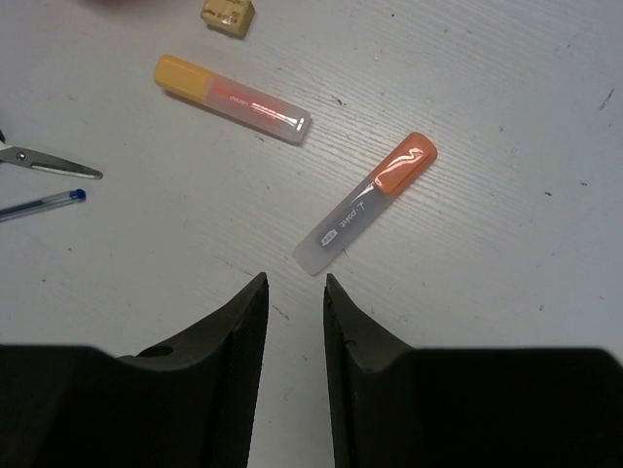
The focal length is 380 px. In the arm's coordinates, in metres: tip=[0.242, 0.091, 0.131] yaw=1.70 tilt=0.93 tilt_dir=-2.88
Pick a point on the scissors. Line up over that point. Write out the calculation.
Scissors: pixel (20, 156)
Going straight down, the gripper lands at: (330, 269)
Error right in the image ≈ -0.252 m
Error up in the image ≈ 0.085 m
Image right, in the arm's axes = (cos(yaw), sin(yaw)) = (cos(1.70), sin(1.70)) = (-0.129, 0.992)
Image up, in the arm's axes = (-sin(yaw), cos(yaw)) = (-0.992, -0.129)
Move = error right * image right + error up * image up = -0.252 * (-0.129, 0.992) + 0.085 * (-0.992, -0.129) = (-0.052, -0.261) m
Target = tip + move = (0.242, 0.091) + (-0.052, -0.261) = (0.190, -0.170) m
Distance to move = sqrt((-0.052)^2 + (-0.261)^2) = 0.266 m
Lined up before the move (within 0.02 m)? 0.266 >= 0.02, so no
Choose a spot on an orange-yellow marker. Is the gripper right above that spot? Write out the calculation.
Orange-yellow marker: pixel (414, 155)
Going straight down, the gripper lands at: (330, 269)
Error right in the image ≈ 0.055 m
Error up in the image ≈ 0.074 m
Image right, in the arm's axes = (cos(yaw), sin(yaw)) = (cos(1.70), sin(1.70)) = (-0.129, 0.992)
Image up, in the arm's axes = (-sin(yaw), cos(yaw)) = (-0.992, -0.129)
Move = error right * image right + error up * image up = 0.055 * (-0.129, 0.992) + 0.074 * (-0.992, -0.129) = (-0.081, 0.045) m
Target = tip + move = (0.242, 0.091) + (-0.081, 0.045) = (0.161, 0.136) m
Distance to move = sqrt((-0.081)^2 + 0.045^2) = 0.093 m
Lined up (within 0.02 m)? 0.093 >= 0.02, so no
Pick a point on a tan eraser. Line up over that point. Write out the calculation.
Tan eraser: pixel (228, 15)
Going straight down, the gripper lands at: (330, 269)
Error right in the image ≈ -0.072 m
Error up in the image ≈ 0.177 m
Image right, in the arm's axes = (cos(yaw), sin(yaw)) = (cos(1.70), sin(1.70)) = (-0.129, 0.992)
Image up, in the arm's axes = (-sin(yaw), cos(yaw)) = (-0.992, -0.129)
Move = error right * image right + error up * image up = -0.072 * (-0.129, 0.992) + 0.177 * (-0.992, -0.129) = (-0.166, -0.094) m
Target = tip + move = (0.242, 0.091) + (-0.166, -0.094) = (0.076, -0.003) m
Distance to move = sqrt((-0.166)^2 + (-0.094)^2) = 0.191 m
Lined up before the move (within 0.02 m)? 0.191 >= 0.02, so no
